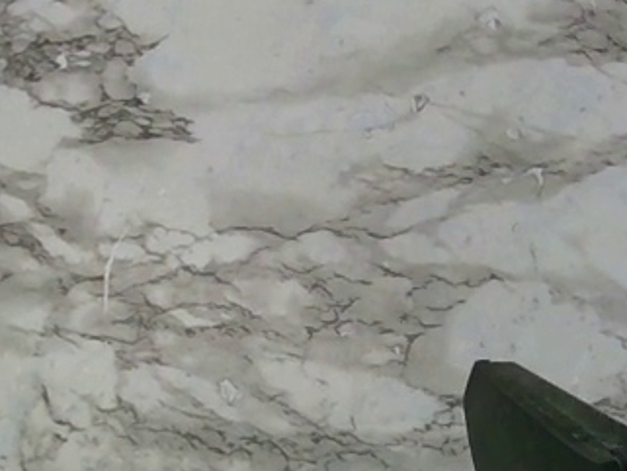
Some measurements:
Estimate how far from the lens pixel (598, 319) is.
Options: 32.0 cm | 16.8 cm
32.0 cm
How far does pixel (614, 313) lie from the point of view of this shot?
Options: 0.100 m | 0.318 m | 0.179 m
0.318 m
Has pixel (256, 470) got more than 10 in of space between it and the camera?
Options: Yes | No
Yes
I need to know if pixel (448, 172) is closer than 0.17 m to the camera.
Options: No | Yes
No
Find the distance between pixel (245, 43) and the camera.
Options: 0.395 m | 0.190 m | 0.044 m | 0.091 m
0.395 m
